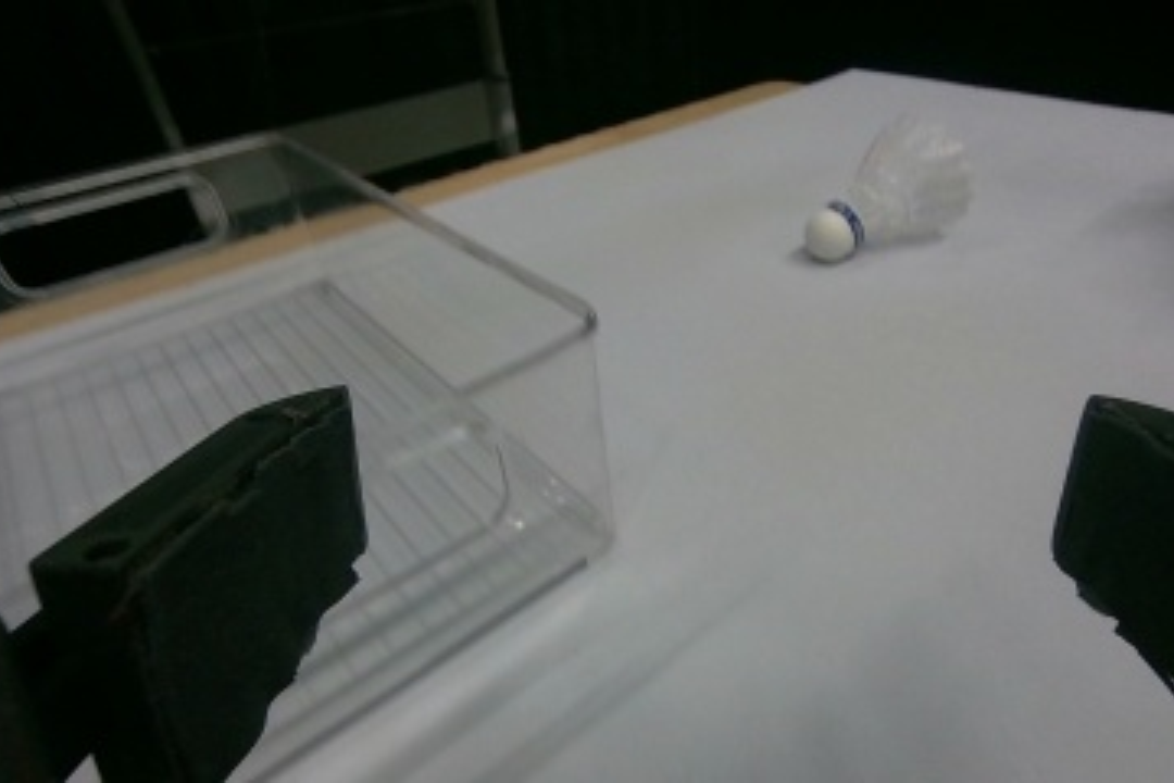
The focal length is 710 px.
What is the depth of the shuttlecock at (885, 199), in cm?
36.7
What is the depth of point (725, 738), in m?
0.166
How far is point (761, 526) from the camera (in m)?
0.218
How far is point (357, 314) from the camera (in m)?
0.341
